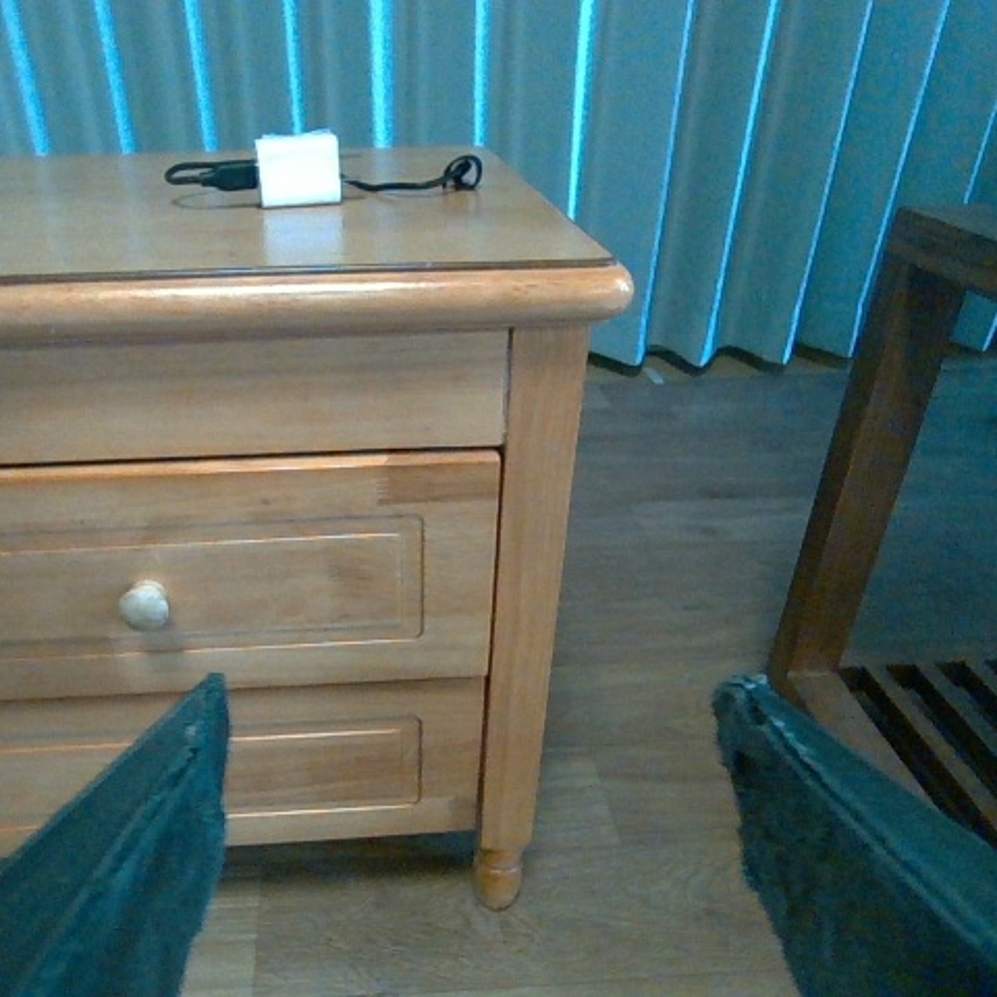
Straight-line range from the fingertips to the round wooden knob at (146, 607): 35.5 cm.
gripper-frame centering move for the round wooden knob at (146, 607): Left by 13.7 cm; down by 18.9 cm.
